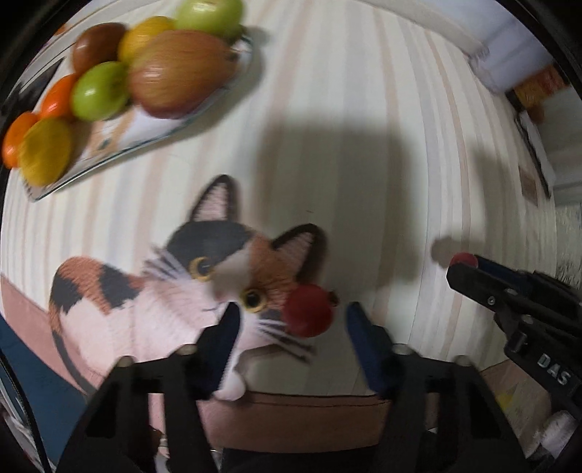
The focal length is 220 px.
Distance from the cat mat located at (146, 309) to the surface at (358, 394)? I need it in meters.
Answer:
0.18 meters.
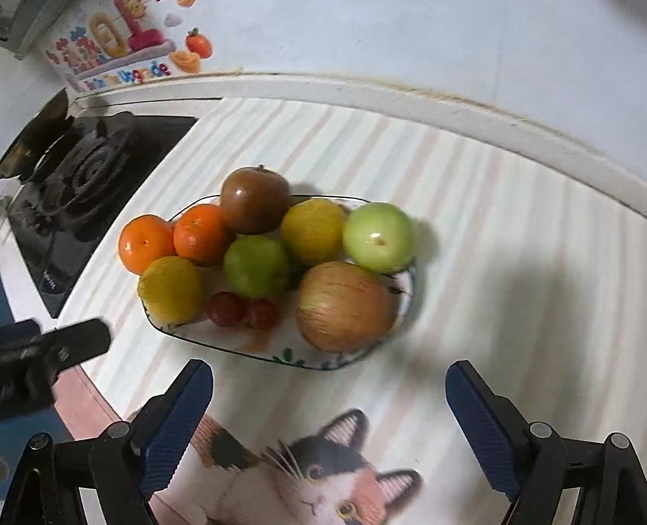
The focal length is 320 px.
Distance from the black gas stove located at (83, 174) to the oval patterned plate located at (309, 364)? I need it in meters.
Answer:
0.58 meters.
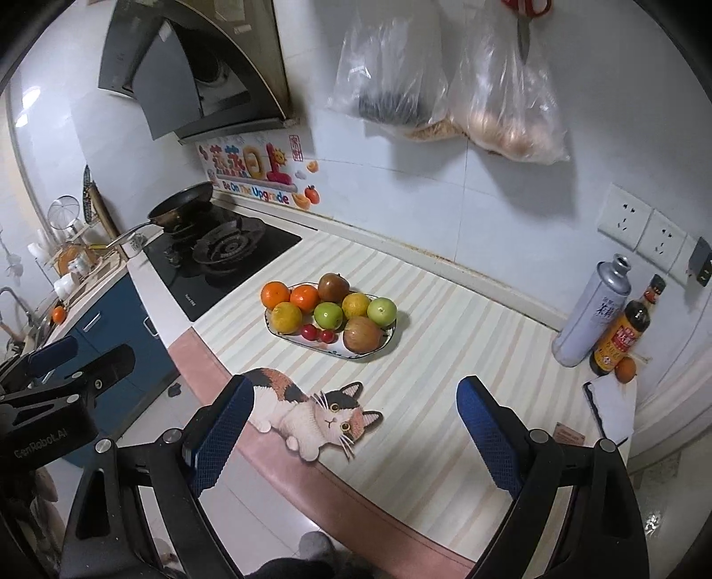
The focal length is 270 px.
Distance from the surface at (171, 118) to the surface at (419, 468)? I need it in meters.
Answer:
1.04 meters.
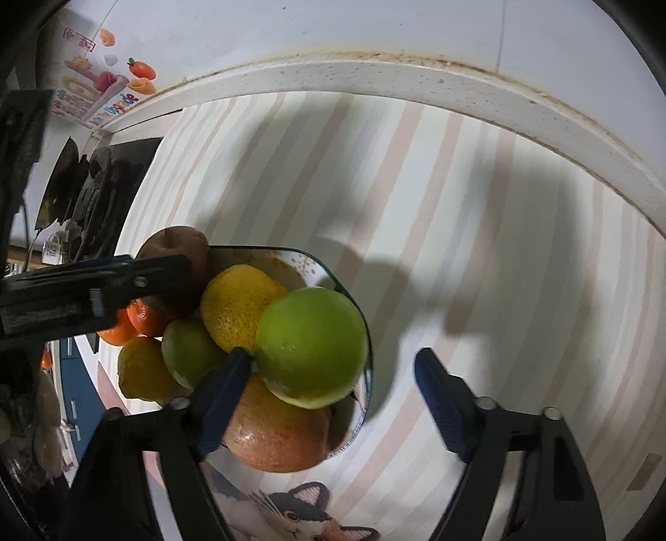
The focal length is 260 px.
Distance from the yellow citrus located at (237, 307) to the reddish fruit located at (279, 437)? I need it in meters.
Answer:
0.08 meters.
